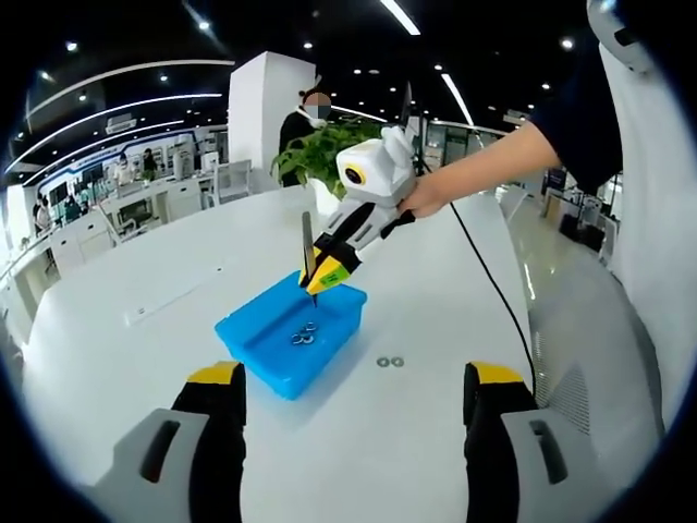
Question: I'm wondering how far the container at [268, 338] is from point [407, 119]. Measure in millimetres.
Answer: ~2097 millimetres

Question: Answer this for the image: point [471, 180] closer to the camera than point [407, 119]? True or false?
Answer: True

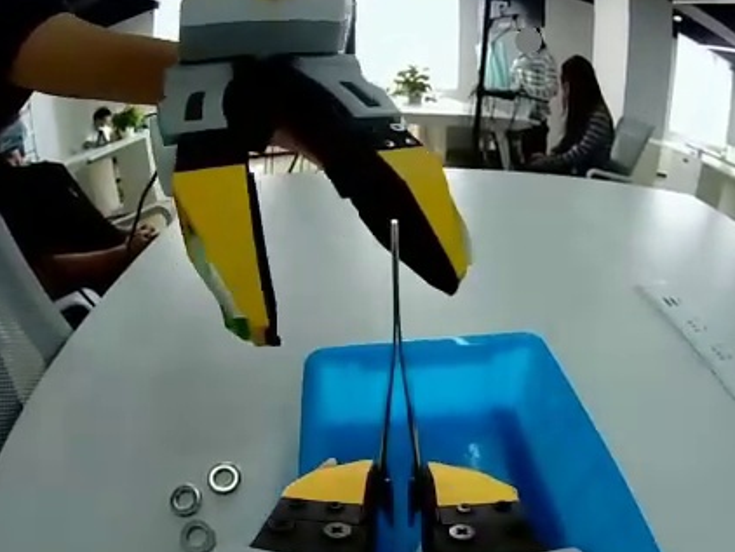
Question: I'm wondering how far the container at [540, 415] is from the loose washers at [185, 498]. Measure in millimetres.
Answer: ~191 millimetres

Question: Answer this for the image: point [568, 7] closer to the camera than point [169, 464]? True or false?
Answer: False

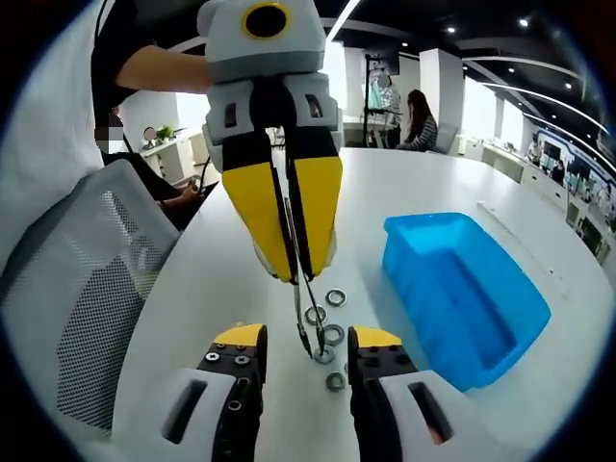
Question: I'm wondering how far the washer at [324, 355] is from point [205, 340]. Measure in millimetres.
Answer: ~98 millimetres

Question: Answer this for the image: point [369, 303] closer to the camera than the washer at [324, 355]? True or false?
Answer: False

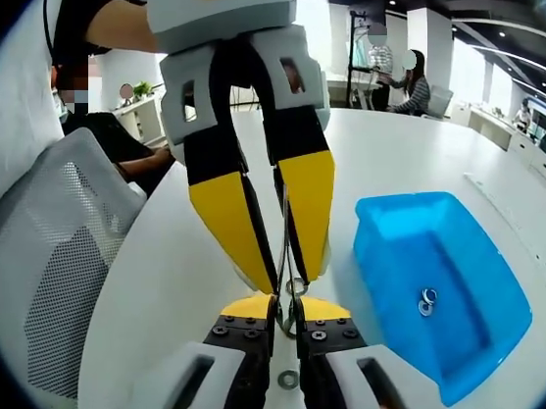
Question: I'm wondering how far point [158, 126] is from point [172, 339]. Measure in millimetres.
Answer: ~3398 millimetres

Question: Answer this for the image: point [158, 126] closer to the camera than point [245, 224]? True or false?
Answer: False

